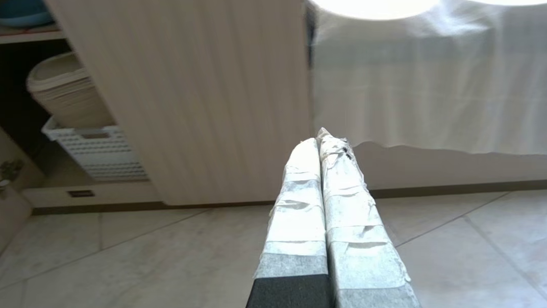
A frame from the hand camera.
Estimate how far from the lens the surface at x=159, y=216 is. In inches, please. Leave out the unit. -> 36.9
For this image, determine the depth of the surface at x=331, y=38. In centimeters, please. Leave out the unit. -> 58.2
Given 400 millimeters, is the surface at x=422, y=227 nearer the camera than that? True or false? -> false
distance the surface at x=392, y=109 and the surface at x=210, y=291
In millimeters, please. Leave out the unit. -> 576
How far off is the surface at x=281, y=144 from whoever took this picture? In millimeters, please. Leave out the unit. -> 733
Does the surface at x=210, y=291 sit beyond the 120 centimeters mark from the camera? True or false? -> false
